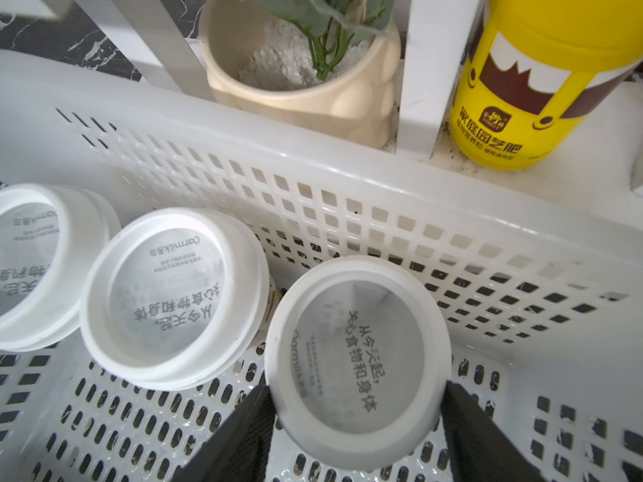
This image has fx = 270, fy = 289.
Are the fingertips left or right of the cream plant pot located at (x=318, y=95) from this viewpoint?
right
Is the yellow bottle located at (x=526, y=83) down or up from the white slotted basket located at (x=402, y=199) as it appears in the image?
up
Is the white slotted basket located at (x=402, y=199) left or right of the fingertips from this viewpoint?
right
